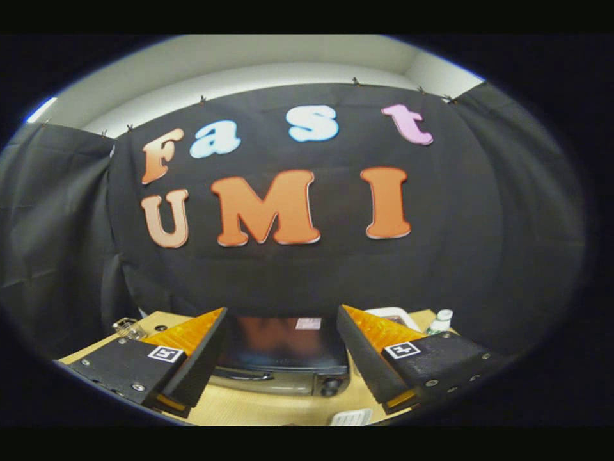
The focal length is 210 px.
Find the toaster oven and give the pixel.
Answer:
(284, 358)

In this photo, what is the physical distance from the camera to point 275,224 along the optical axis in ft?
2.267

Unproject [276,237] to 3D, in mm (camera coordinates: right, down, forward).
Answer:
(-101, 26, 697)

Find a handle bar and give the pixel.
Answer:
(245, 376)

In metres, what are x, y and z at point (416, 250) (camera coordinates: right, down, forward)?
(0.398, 0.078, 0.681)

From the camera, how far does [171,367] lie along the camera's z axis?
47 millimetres

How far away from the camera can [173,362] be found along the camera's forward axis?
50 millimetres

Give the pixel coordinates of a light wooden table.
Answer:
(251,406)

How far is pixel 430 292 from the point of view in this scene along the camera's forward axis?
2.280 ft

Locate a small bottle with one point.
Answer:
[441,319]

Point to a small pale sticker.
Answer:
[308,323]

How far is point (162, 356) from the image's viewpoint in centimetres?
5.2

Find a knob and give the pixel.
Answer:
[332, 385]

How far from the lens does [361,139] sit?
67.2 cm

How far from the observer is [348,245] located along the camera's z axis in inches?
27.01

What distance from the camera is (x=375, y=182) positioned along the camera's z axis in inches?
26.33
